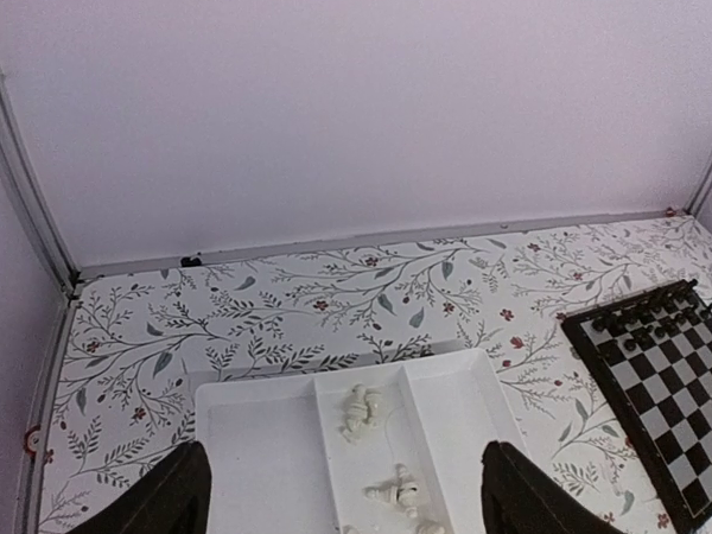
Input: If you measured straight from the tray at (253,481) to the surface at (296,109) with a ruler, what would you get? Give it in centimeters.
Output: 36.5cm.
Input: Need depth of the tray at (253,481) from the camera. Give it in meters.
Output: 0.296m.
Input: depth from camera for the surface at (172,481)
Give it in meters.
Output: 0.075m.
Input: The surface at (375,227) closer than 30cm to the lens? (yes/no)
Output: No.
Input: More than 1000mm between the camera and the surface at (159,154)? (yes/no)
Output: No.
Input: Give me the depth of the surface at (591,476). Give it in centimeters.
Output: 30.3cm.
